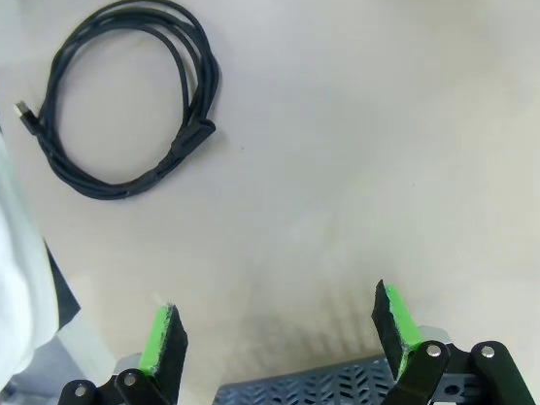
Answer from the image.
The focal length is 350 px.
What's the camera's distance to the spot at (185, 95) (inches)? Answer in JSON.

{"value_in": 9.7}

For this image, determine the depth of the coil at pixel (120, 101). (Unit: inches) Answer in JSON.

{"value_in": 10.4}

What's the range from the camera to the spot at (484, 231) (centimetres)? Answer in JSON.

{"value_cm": 26.9}

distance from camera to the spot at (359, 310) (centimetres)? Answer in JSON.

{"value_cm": 30.0}

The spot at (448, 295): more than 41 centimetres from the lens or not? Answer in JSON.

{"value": false}

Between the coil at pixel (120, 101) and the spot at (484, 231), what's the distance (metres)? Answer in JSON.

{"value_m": 0.328}

